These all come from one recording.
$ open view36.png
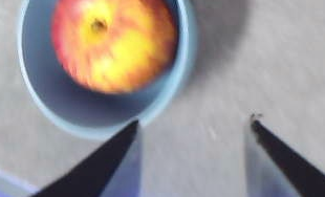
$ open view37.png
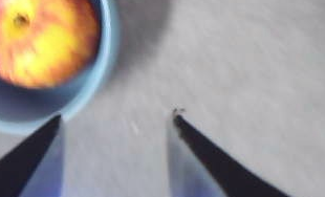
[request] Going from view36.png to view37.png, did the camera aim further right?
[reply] yes
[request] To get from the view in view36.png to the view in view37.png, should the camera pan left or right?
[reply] right
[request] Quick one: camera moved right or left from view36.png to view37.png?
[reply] right
